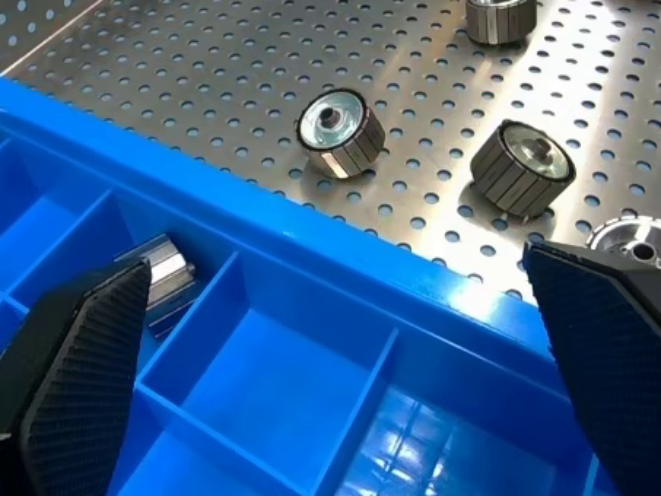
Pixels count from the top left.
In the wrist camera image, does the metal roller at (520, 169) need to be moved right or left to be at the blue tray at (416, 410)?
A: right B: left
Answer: B
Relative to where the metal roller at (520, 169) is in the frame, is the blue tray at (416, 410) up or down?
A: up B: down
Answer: B
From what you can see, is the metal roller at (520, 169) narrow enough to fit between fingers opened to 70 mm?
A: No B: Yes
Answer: B
